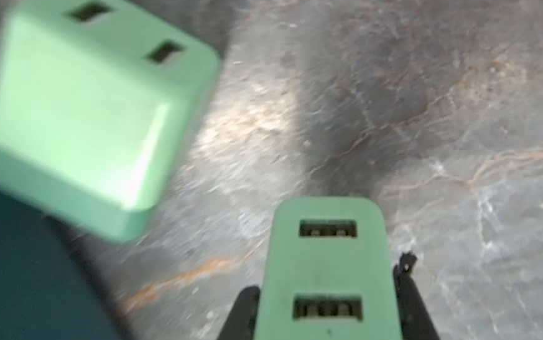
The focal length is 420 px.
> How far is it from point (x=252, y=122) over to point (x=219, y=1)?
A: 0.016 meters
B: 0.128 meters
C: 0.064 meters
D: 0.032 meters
D
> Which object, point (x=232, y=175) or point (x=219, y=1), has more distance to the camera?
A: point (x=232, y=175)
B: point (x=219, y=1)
A
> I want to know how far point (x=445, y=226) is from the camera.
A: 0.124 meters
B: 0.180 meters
A
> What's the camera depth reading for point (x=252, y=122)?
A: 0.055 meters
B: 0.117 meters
B
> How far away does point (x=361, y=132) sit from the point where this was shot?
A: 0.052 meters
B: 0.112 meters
B
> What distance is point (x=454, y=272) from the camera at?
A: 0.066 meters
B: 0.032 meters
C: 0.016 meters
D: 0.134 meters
D
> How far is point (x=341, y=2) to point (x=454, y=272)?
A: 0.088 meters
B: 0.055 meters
A
